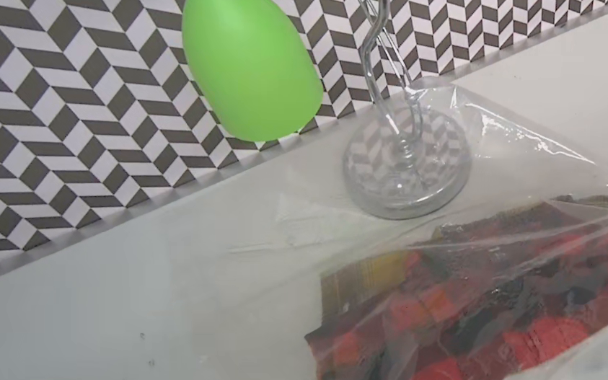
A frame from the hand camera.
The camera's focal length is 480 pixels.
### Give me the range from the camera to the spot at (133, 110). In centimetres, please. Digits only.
56.6

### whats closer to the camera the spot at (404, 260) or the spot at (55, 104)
spot at (404, 260)

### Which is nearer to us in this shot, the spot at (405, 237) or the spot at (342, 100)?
spot at (405, 237)

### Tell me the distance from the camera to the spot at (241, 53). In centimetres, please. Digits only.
36.0

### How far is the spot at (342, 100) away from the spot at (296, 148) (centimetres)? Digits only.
7.9

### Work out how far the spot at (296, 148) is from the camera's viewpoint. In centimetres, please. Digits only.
62.5

